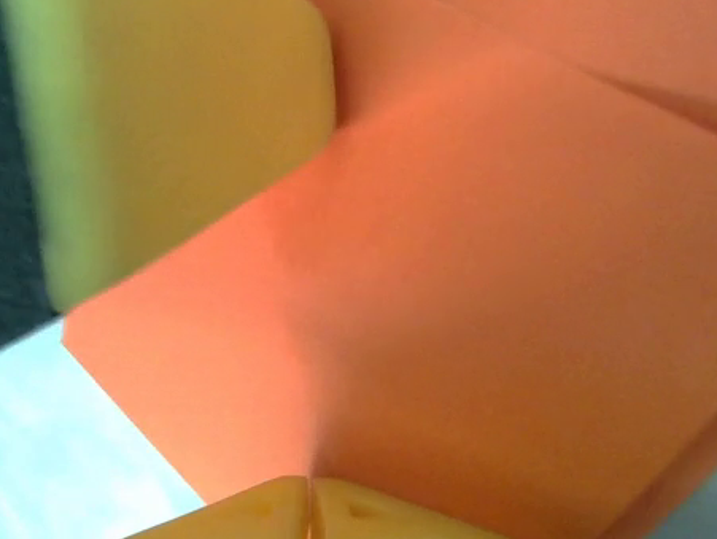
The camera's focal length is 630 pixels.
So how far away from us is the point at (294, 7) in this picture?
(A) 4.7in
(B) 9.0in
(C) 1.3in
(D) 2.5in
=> D
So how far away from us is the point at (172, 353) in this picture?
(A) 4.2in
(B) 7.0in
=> A
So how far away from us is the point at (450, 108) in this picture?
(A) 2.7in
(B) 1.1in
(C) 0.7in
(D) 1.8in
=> A
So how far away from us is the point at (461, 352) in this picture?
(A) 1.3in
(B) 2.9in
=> B
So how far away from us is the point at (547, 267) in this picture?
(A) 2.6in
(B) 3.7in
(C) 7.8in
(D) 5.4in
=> A
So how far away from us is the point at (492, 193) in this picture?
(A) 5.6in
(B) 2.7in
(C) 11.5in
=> B
